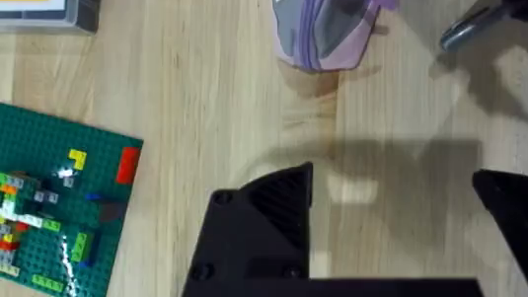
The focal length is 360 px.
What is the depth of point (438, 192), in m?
0.286
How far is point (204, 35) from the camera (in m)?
0.323
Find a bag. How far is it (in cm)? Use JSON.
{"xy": [326, 3], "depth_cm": 22.9}
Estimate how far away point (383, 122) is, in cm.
29.5
